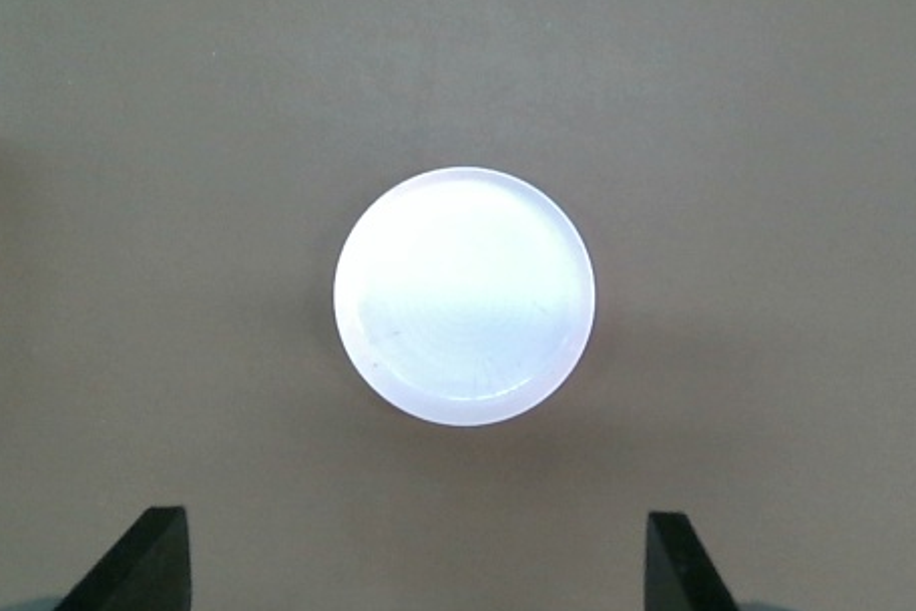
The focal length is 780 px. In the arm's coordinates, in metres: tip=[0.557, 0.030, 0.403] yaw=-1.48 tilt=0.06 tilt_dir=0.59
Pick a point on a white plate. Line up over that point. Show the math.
White plate: at (465, 296)
Spot straight below the gripper: (473, 295)
Gap right in the picture ≈ -0.006 m
Gap up in the picture ≈ 0.000 m
Picture right, in the arm's axes = (cos(yaw), sin(yaw)) = (cos(-1.48), sin(-1.48)) = (0.091, -0.996)
Picture up, in the arm's axes = (-sin(yaw), cos(yaw)) = (0.996, 0.091)
Move = gap right × picture right + gap up × picture up = -0.006 × (0.091, -0.996) + 0.000 × (0.996, 0.091) = (-0.001, 0.006) m
New position = tip + move = (0.557, 0.030) + (-0.001, 0.006) = (0.556, 0.036) m
Distance to move = √((-0.001)² + 0.006²) = 0.006 m
Lined up already (within 0.02 m)? 0.006 < 0.02, so yes
